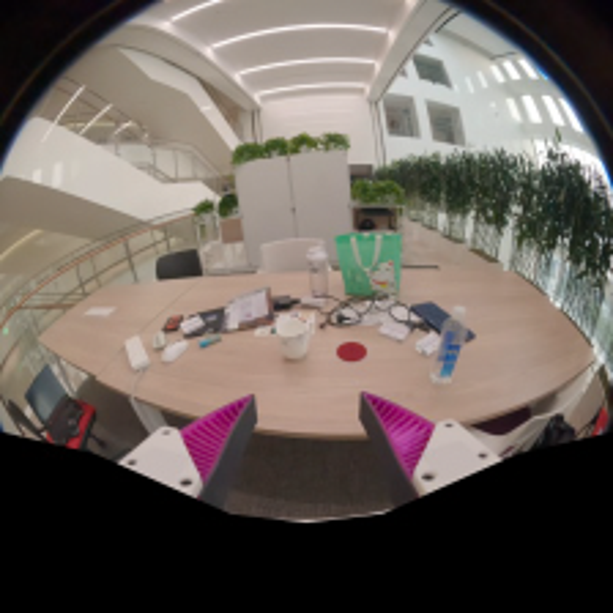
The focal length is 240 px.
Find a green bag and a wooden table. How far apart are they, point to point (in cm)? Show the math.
Green bag: at (370, 264), depth ≈ 92.9 cm
Wooden table: at (316, 398), depth ≈ 55.0 cm
Gap in the image plane ≈ 45.4 cm
Depth gap = 92.9 − 55.0 = 37.9 cm
Total distance = √(gap in the image plane² + depth gap²) = √(45.4² + 37.9²) = 59.1 cm
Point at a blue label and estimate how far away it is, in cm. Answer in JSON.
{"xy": [450, 348], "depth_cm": 47.5}
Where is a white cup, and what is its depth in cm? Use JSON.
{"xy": [294, 335], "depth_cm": 63.6}
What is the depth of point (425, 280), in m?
1.132
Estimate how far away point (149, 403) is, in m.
0.540
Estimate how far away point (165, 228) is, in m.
4.203
